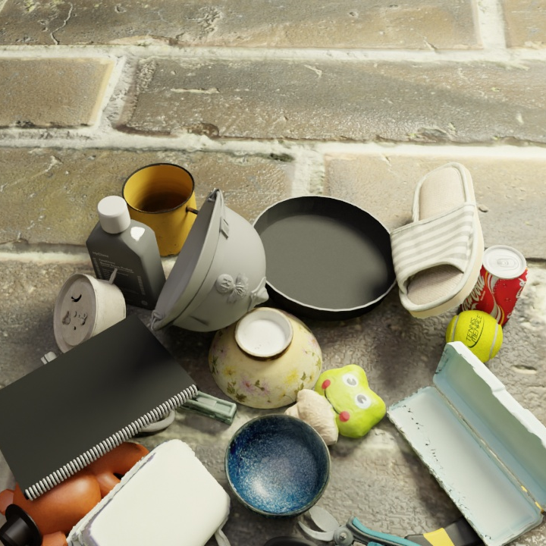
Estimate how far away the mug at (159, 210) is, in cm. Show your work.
Edge pixels: (161, 163), (162, 257)
Actual size ≈ 13.3 cm
Size in the image = √((162 - 161)² + (257 - 163)²) = 94 px
Focal length ≈ 700 px
Depth = focal length · actual size / size in the image = 700 · 13.3 / 94 = 99.0 cm
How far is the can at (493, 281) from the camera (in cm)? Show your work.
Edge pixels: (514, 248), (485, 312)
Actual size ≈ 8.8 cm
Size in the image = √((514 - 485)² + (312 - 248)²) = 70 px
Depth = focal length · actual size / size in the image = 700 · 8.8 / 70 = 88.0 cm
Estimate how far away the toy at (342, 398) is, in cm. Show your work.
Edge pixels: (350, 364), (303, 419)
Actual size ≈ 8.5 cm
Size in the image = √((350 - 303)² + (419 - 364)²) = 72 px
Depth = focal length · actual size / size in the image = 700 · 8.5 / 72 = 82.6 cm
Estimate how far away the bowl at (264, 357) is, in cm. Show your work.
Edge pixels: (208, 357), (322, 357)
Actual size ≈ 14.1 cm
Size in the image = 322 - 208 = 114 px
Depth = focal length · actual size / size in the image = 700 · 14.1 / 114 = 86.6 cm
